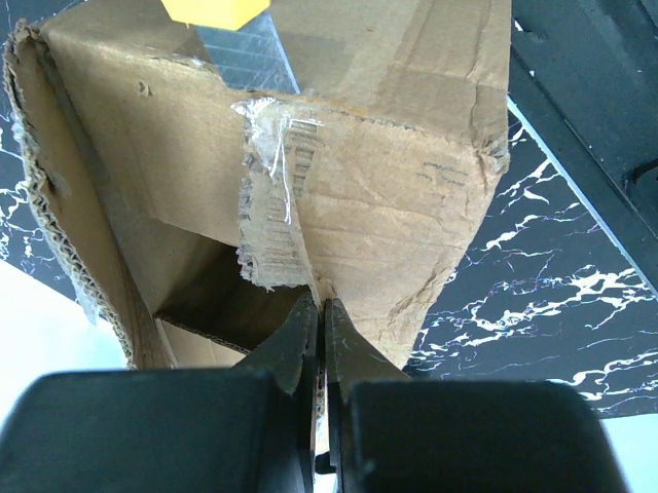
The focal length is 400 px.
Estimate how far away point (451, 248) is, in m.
0.122
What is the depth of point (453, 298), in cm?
42.8
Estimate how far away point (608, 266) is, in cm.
34.8
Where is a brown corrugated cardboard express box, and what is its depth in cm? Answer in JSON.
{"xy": [147, 199], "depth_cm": 15.2}
